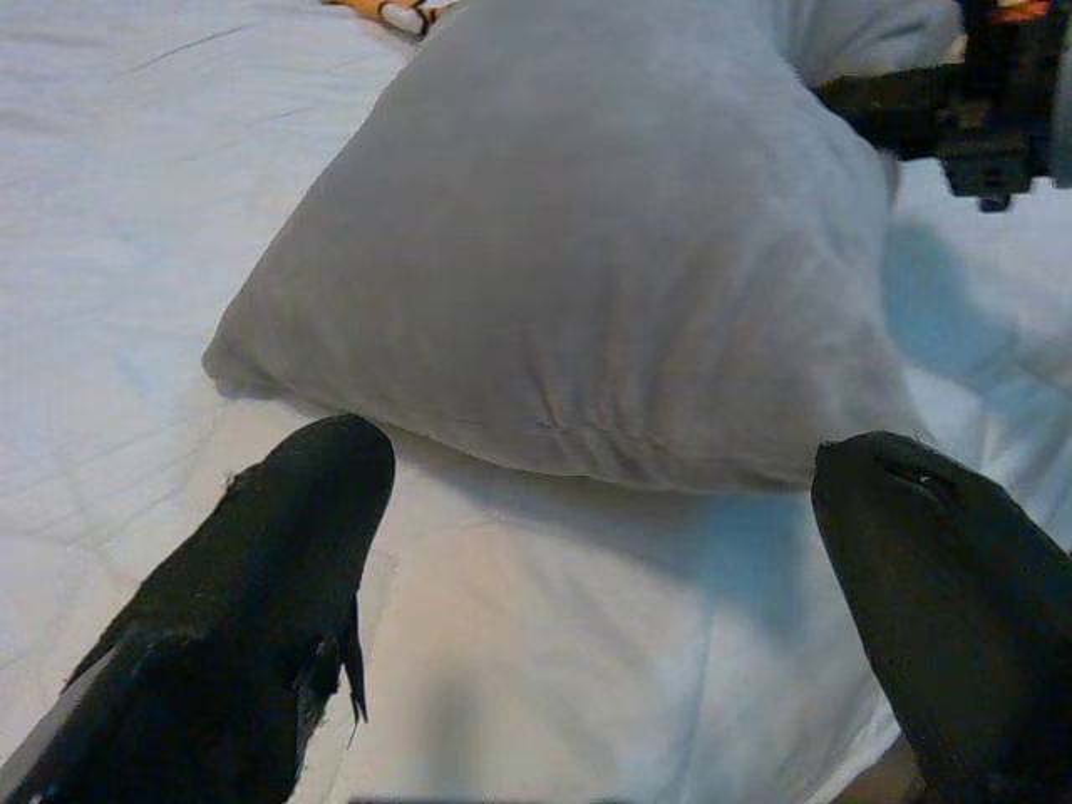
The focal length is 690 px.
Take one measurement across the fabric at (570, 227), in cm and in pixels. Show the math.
Actual size: about 18.2 cm
Opposite edges: (296, 208), (881, 250)
Apparent size = sqrt((881 - 296)^2 + (250 - 208)^2) = 587 px
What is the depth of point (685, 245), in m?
0.177
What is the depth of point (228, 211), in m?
0.374
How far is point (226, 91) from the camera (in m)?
0.464
